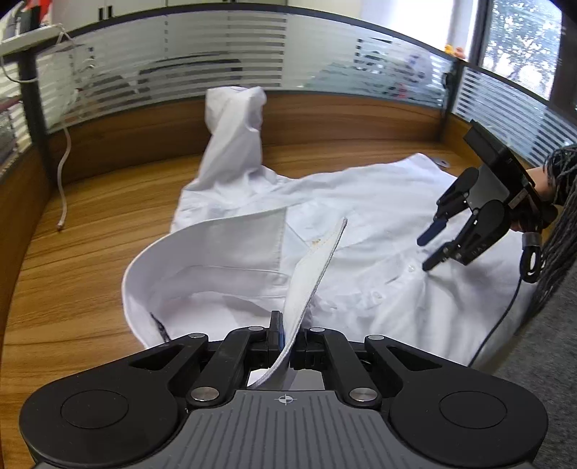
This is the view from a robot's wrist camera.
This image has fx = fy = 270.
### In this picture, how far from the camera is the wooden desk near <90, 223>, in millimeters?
352 millimeters

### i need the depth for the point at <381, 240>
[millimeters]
373 millimeters

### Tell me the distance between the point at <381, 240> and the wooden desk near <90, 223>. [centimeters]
45.3 centimeters

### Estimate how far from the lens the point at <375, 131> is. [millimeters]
641 millimeters

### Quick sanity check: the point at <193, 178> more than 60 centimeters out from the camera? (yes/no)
no

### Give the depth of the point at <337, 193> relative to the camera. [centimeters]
44.2 centimeters

